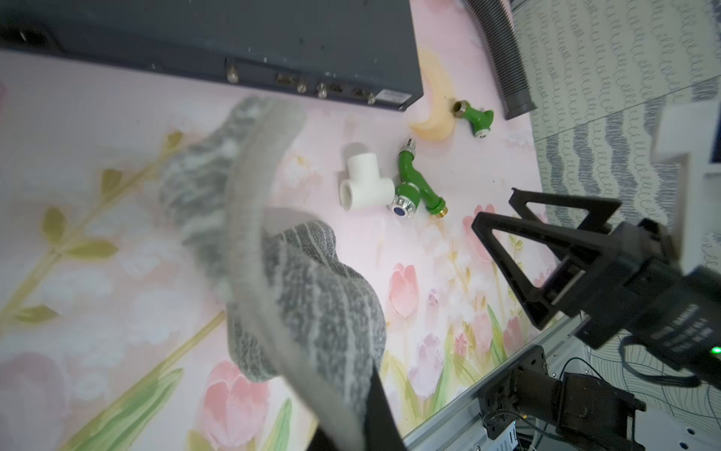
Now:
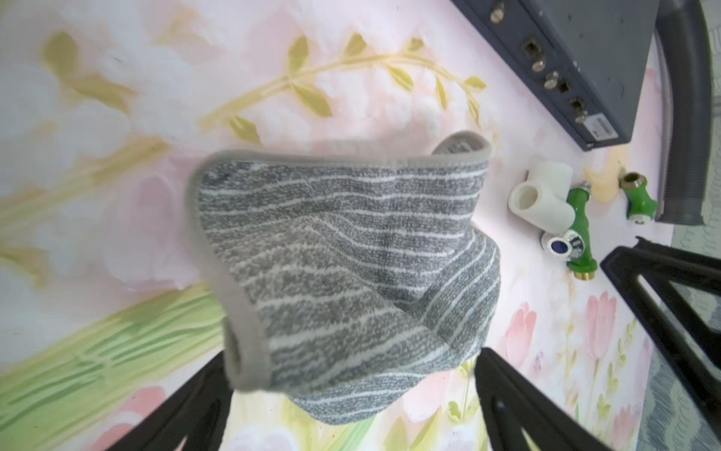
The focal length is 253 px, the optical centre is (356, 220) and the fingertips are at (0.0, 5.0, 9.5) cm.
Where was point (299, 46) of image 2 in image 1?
[52, 216]
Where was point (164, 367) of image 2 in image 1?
out of view
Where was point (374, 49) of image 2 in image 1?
[132, 170]
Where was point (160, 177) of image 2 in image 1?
out of view
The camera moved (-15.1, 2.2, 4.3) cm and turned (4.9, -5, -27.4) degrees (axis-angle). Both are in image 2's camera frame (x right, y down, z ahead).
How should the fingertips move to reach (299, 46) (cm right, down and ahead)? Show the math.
In image 1: (52, 216)
Lens distortion: small
With the camera's turn undone = (52, 216) rotated by (-4.9, 5, 27.4) degrees = (132, 116)
Parallax in x = 132 - 299 = -167 px
Pixels from centre = 132 - 356 = -224 px
Depth = (focal length · move right - pixels from centre · move ahead) / parallax = (253 · (-15.1) - (-224) · 4.3) / (-167) = (-3820.3 - (-963.2)) / (-167) = -2857.1 / (-167) = 17.1 cm
Right of the camera ≈ -3.8 cm
Down from the camera ≈ -11.0 cm
Offset = (right, down, depth) - fingertips = (-3.8, -11.0, 17.1) - (0.0, 5.0, 9.5) = (-3.8, -16.0, 7.6) cm
Between the fingers? no
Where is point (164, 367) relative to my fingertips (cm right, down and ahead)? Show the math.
In image 1: out of view, so can't triangulate
Depth by eye ≈ 14.2 cm
Right of the camera ≈ -10.8 cm
Down from the camera ≈ 7.7 cm
Offset = (right, down, depth) - fingertips = (-10.8, 7.7, 14.2) - (0.0, 5.0, 9.5) = (-10.8, 2.7, 4.7) cm
Between the fingers? no
